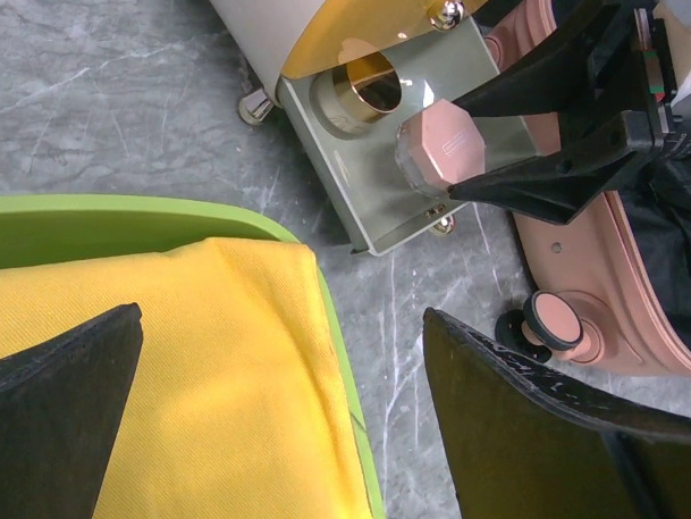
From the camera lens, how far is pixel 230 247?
10.04 inches

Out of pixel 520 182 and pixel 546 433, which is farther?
pixel 520 182

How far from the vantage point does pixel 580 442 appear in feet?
0.230

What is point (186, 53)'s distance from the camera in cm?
36.5

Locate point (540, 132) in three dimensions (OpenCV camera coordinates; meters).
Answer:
(0.172, -0.113, 0.452)

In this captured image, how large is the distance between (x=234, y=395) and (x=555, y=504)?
0.182 meters

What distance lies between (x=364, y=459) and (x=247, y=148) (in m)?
0.237

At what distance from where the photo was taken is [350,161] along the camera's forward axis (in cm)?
40.8

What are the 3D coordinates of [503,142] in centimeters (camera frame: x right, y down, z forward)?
(13.5, -10.1, 43.7)

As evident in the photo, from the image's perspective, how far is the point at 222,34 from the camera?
388mm

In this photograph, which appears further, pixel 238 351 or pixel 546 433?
pixel 238 351

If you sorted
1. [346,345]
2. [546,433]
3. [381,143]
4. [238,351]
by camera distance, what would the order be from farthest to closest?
[381,143] → [346,345] → [238,351] → [546,433]

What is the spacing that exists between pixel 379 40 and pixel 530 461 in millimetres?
299

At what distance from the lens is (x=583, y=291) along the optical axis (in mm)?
448

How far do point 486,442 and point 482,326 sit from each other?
0.369 metres

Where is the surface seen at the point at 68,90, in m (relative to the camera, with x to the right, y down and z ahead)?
(-0.185, -0.113, 0.309)

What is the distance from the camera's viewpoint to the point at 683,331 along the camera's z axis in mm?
574

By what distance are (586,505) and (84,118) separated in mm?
341

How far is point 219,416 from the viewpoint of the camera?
229 millimetres

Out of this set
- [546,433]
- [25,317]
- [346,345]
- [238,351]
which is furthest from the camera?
[346,345]

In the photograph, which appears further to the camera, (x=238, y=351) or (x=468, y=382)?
(x=238, y=351)

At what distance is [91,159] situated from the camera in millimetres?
305

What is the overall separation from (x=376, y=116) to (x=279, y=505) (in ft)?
0.887
